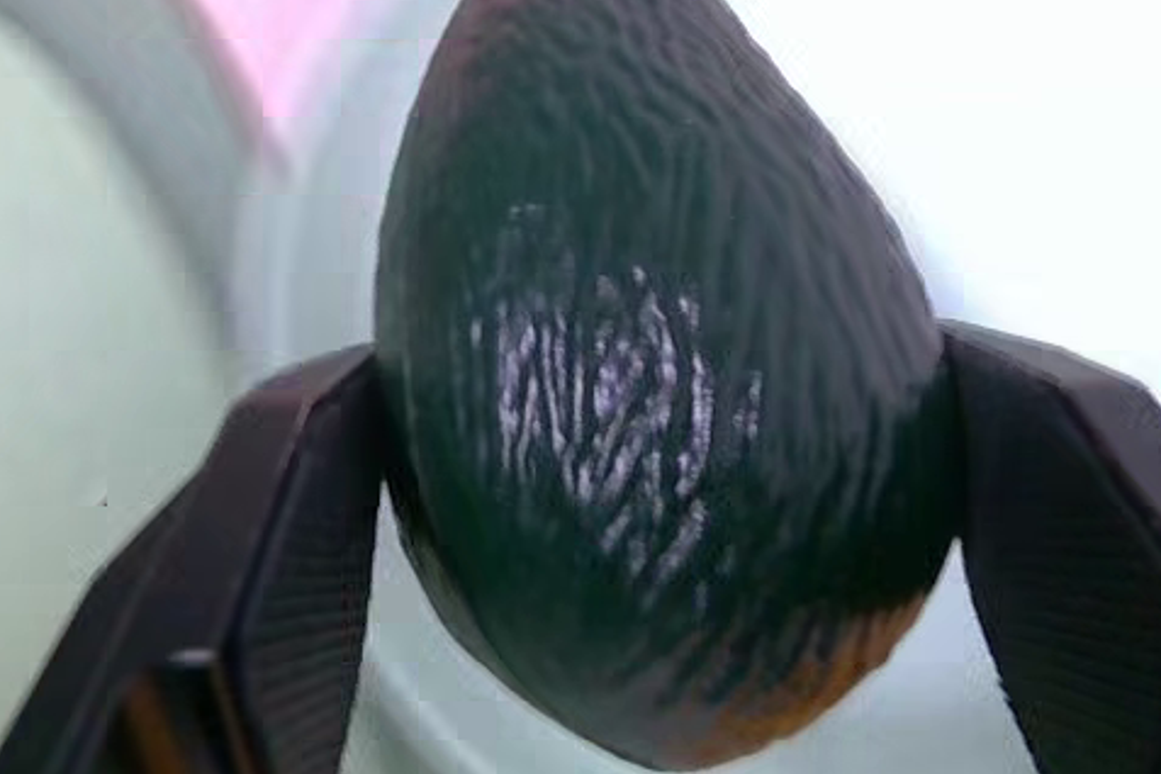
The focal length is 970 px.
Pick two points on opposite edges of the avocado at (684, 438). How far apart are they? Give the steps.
Physical span ≈ 6.9 cm
Opposite edges: (417, 102), (870, 671)
Span in pixels = √((870 − 417)² + (671 − 102)²) = 727 px
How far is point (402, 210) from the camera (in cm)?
9.3
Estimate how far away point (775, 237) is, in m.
0.08
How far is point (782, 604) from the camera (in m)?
0.07
